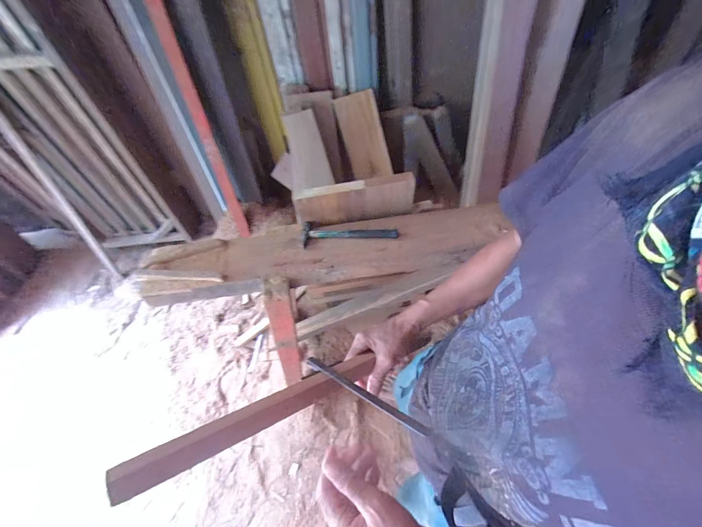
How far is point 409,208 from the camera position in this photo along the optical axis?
814 mm

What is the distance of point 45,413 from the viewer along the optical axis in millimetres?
1269

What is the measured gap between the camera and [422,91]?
1.228m

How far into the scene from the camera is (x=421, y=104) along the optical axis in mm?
1304

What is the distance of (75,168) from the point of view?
1299 millimetres

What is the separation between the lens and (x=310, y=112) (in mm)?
1211

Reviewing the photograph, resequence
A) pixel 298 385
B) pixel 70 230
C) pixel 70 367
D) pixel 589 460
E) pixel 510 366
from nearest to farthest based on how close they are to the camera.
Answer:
pixel 589 460, pixel 510 366, pixel 298 385, pixel 70 367, pixel 70 230

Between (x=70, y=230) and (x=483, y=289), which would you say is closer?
(x=483, y=289)

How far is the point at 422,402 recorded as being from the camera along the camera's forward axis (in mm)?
436

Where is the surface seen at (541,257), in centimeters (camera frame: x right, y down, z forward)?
(15.5, -0.5, 24.2)

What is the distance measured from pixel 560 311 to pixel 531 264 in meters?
0.054

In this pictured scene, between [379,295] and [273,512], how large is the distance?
2.711 ft

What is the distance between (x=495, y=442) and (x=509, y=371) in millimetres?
60

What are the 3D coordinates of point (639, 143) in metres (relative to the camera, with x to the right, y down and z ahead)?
(0.196, -0.081, 0.202)

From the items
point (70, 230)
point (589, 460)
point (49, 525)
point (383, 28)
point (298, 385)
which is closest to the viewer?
point (589, 460)

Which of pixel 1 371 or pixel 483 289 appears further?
pixel 1 371

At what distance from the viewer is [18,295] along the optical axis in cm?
146.5

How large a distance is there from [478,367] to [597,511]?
0.164 m

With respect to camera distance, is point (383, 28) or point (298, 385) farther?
point (383, 28)

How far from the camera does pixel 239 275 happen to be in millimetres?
743

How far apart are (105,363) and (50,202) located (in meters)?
0.813

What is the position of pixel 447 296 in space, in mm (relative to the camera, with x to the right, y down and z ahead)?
(152, 52, 466)

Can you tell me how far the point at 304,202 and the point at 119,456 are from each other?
46.65 inches
